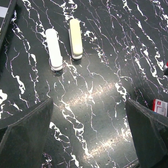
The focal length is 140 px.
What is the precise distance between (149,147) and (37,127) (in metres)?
0.084

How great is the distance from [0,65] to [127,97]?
35.9 centimetres

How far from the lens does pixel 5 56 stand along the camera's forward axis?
38.3 centimetres

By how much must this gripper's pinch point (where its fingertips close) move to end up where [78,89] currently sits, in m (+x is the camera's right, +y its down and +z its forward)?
(-0.020, -0.005, 0.230)

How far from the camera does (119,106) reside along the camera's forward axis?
37.7 centimetres

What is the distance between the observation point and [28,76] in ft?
1.227

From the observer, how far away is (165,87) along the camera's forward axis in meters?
0.411

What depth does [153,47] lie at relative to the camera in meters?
0.450

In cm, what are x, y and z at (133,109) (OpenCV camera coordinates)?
(4.5, 2.3, 12.2)

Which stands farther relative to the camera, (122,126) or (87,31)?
(87,31)

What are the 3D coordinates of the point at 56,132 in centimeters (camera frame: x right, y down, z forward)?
(-6.7, 12.0, 34.1)

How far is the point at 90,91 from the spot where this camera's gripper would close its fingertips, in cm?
23.2

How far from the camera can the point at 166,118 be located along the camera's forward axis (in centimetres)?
8.9

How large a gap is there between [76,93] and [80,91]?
1.3 centimetres

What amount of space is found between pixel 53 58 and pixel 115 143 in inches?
10.75

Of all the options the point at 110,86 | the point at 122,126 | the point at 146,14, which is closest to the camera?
the point at 122,126

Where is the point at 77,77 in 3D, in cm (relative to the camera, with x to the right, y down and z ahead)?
(-1.9, -1.7, 38.8)

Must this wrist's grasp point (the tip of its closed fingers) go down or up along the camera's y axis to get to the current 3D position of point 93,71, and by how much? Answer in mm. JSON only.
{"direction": "up", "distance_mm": 56}

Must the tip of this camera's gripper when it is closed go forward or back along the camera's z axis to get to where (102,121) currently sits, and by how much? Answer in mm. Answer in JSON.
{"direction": "forward", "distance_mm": 211}

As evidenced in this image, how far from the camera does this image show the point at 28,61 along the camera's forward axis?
386 mm

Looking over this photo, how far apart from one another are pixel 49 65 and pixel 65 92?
92 millimetres

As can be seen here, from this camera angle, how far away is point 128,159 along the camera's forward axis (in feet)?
1.115

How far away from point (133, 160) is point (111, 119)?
11.5cm

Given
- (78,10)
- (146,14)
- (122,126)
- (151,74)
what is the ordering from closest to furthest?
(122,126) → (151,74) → (78,10) → (146,14)

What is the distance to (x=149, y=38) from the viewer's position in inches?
18.08

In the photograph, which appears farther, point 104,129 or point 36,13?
point 36,13
